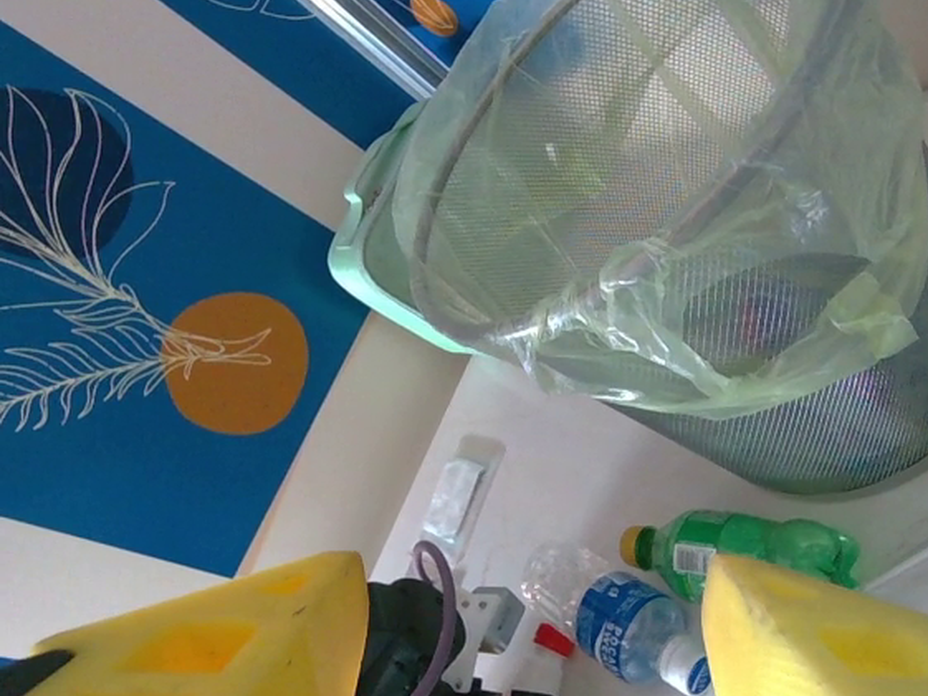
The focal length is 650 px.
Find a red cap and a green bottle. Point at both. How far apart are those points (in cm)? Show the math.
Red cap: at (550, 637), depth ≈ 52.3 cm
Green bottle: at (679, 549), depth ≈ 42.0 cm
Offset in the image plane ≈ 13.0 cm
Depth offset = 52.3 − 42.0 = 10.3 cm
Distance = √(offset in the image plane² + depth offset²) = √(13.0² + 10.3²) = 16.6 cm
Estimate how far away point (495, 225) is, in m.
0.430
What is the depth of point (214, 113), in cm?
69.6
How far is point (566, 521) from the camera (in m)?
0.587
